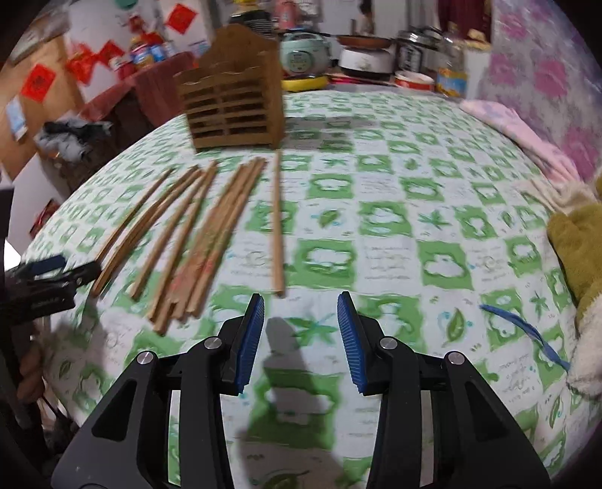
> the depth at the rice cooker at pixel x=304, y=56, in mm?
730 mm
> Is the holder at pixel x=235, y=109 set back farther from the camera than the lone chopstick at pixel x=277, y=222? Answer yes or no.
yes
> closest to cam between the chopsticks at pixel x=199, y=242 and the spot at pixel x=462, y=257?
the spot at pixel x=462, y=257
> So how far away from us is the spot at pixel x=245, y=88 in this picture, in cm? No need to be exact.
25 cm
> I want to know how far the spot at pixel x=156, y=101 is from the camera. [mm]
1310 mm
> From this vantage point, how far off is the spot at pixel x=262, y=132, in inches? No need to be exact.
11 in
